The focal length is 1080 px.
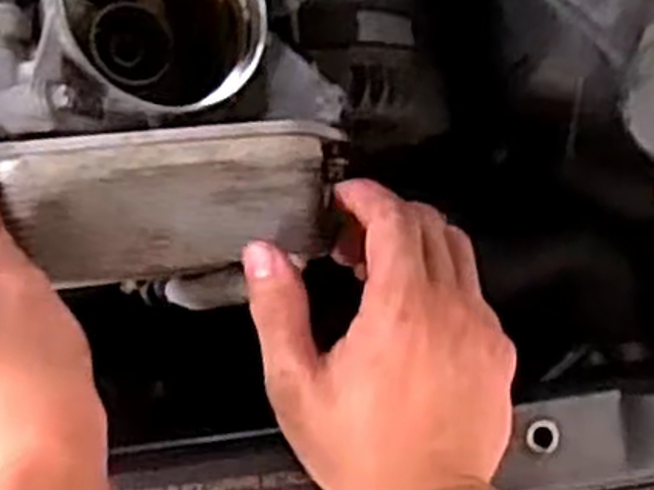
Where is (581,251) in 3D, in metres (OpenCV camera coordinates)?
(0.141, 0.004, 0.603)

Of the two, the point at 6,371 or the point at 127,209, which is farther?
the point at 127,209

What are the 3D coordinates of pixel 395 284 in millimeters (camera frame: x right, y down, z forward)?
(26, 15, 407)

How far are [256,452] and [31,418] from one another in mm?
108

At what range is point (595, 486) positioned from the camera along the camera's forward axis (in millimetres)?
472

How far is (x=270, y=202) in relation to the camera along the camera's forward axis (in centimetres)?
44.0

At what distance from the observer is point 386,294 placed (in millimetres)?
407

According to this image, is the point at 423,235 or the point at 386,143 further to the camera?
the point at 386,143

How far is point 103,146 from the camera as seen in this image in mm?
432

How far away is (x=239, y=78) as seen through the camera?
47.9 cm

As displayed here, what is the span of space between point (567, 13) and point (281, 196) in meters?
0.140

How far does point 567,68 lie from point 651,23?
4.2 centimetres

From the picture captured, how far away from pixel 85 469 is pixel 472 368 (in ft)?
0.497

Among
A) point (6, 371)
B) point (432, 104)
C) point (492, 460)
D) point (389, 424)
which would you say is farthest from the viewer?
point (432, 104)

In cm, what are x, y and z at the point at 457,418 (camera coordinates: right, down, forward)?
(5.0, 6.7, 41.7)

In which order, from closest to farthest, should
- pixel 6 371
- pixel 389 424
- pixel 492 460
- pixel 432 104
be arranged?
pixel 6 371
pixel 389 424
pixel 492 460
pixel 432 104

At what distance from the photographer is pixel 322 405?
16.06 inches

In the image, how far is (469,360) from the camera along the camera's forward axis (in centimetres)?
41.7

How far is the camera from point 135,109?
454 mm

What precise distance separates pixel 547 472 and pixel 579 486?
15mm

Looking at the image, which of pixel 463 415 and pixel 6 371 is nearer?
pixel 6 371

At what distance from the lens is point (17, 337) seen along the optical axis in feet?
1.231

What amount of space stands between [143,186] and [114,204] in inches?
0.54
